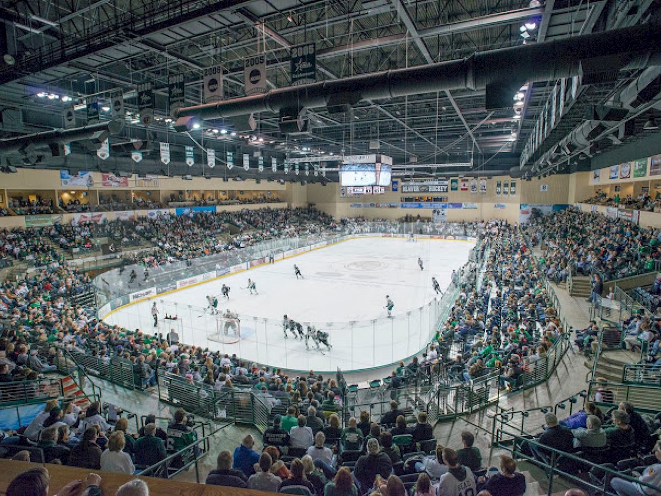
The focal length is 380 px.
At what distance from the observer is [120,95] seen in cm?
1148

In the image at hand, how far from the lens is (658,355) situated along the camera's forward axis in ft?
25.9

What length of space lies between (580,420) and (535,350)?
449cm

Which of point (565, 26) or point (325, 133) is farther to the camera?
point (325, 133)

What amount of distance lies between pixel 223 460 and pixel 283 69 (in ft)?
48.5

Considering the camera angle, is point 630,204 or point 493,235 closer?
point 630,204

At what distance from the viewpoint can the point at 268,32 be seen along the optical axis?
1084cm

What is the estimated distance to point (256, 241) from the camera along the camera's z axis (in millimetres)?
38812

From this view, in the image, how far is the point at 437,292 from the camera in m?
22.1

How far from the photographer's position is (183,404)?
8.66 metres

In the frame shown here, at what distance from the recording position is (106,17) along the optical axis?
464 inches

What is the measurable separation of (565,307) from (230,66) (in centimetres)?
1623

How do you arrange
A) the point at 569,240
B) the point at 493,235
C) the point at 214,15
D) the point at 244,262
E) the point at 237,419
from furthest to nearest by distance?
the point at 493,235, the point at 244,262, the point at 569,240, the point at 214,15, the point at 237,419

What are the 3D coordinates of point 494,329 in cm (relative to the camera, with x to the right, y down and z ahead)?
(502, 250, 1168)

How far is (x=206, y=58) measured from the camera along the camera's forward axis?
14.7m

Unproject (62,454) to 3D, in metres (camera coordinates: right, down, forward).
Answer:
(-3.27, 2.53, 4.68)

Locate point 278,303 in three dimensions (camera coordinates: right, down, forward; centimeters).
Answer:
(-291, 312, 2138)

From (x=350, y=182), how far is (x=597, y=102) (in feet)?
48.8

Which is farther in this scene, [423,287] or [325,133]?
[325,133]

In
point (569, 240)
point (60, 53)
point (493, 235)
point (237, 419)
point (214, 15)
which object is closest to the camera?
point (237, 419)

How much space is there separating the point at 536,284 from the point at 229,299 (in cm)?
1629

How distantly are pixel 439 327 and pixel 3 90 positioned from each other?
19390 mm

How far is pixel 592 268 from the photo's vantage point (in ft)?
53.0
